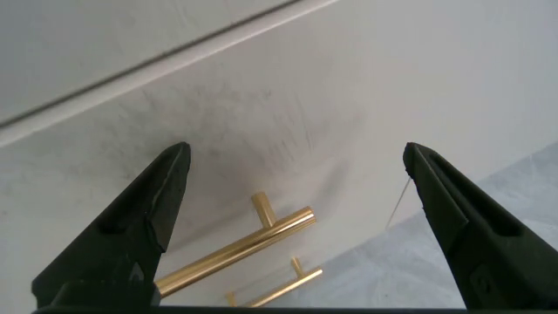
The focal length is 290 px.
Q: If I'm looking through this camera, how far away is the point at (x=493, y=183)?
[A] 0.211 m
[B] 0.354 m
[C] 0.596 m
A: C
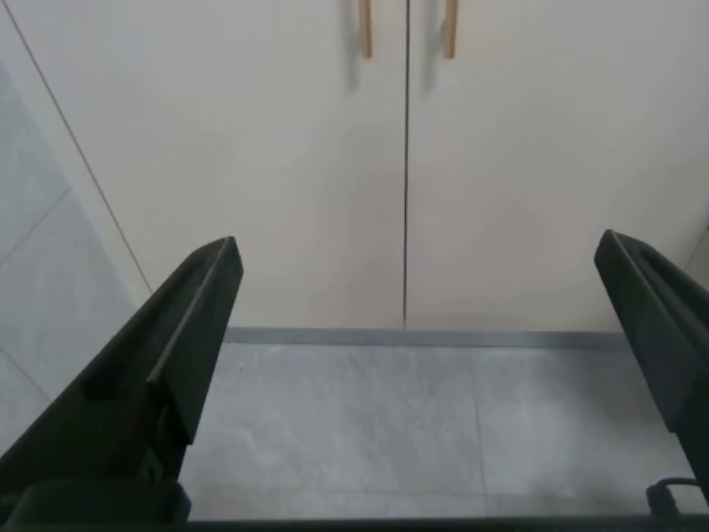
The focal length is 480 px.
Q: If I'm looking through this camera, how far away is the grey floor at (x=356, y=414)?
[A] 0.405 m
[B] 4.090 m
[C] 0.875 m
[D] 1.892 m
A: C
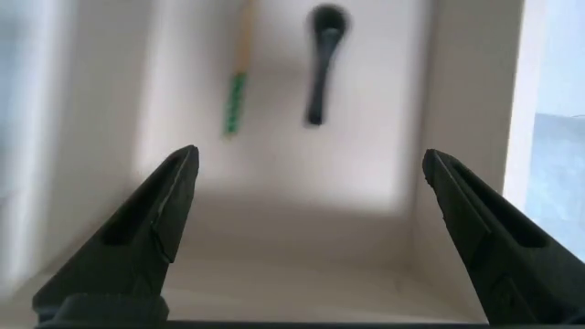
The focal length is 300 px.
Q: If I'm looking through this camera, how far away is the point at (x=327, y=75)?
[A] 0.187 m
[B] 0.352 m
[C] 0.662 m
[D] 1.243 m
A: B
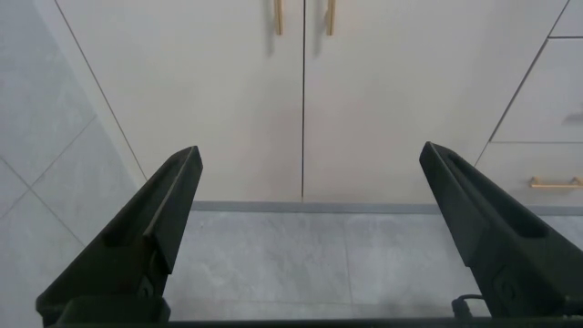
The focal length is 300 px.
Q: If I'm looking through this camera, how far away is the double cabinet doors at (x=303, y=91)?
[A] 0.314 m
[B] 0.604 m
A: B
